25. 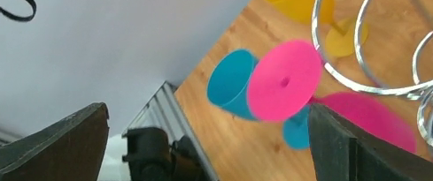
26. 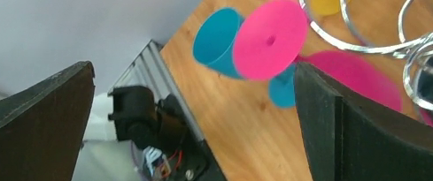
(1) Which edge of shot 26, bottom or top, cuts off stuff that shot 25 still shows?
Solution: Top.
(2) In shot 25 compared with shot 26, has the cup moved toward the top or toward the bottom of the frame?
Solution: Toward the bottom.
